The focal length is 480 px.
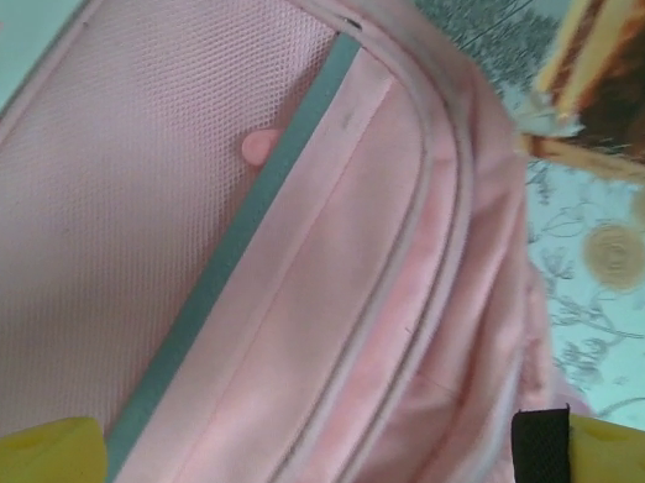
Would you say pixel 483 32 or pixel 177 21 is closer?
pixel 177 21

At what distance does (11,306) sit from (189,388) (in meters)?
0.069

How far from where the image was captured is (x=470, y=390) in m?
0.185

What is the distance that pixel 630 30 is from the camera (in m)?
0.135

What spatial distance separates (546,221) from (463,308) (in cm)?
11.4

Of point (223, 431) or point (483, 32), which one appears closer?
point (223, 431)

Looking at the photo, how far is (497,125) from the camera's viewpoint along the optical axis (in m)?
0.202

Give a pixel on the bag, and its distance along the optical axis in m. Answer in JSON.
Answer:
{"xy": [276, 334], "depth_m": 0.176}

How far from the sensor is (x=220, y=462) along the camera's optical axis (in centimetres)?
16.6

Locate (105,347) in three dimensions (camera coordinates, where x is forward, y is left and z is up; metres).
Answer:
(0.167, 0.077, -0.038)

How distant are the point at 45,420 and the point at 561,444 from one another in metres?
0.159

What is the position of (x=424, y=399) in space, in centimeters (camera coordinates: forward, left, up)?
(18.9, -4.0, -6.3)

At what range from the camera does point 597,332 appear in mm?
263

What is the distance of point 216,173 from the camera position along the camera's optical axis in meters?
0.184

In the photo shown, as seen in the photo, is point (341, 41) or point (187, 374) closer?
point (187, 374)

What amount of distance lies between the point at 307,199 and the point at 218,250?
3.9 cm

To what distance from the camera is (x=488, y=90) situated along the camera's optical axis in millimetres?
209

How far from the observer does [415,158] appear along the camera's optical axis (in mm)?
192
